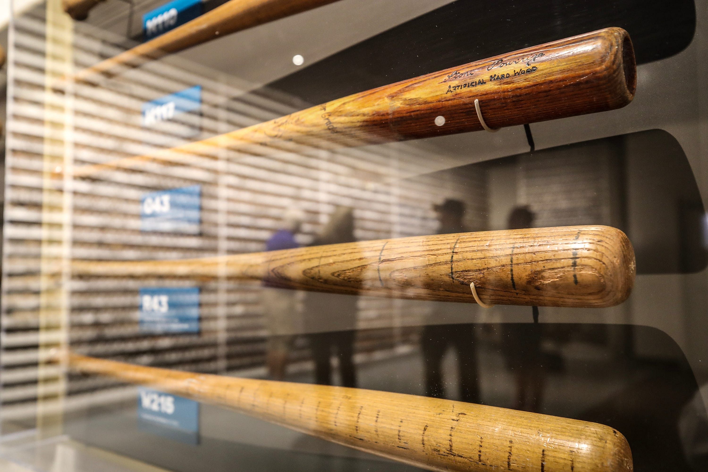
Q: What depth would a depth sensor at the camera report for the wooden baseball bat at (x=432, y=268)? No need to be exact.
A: Around 763 millimetres.
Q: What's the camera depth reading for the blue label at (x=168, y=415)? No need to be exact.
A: Around 1196 millimetres.
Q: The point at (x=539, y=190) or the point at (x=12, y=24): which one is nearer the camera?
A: The point at (x=539, y=190).
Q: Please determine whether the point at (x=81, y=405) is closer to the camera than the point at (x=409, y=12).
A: No.
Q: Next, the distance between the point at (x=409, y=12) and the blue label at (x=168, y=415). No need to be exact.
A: Around 746 millimetres.
